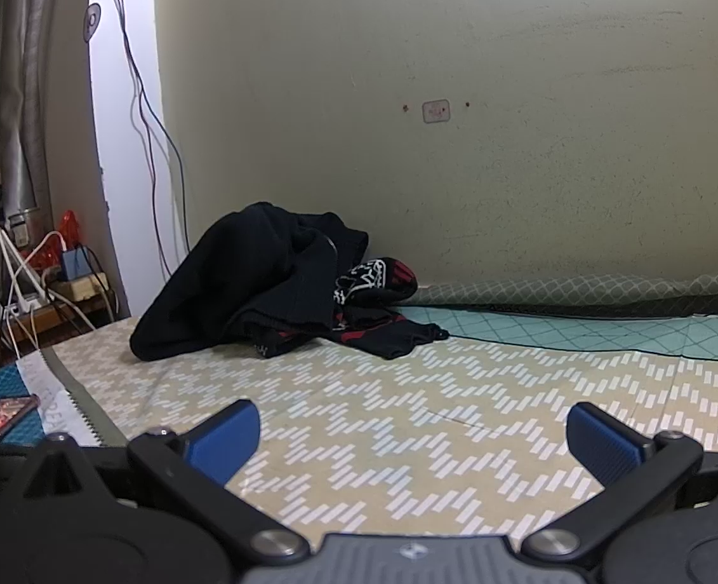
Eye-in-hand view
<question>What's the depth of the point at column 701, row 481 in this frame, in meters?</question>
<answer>0.069 meters.</answer>
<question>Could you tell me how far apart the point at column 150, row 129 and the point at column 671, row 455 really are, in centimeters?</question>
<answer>91.1 centimeters.</answer>
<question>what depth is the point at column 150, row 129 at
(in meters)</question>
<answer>0.789 meters.</answer>
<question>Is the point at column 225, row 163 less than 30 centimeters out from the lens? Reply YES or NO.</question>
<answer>NO.</answer>
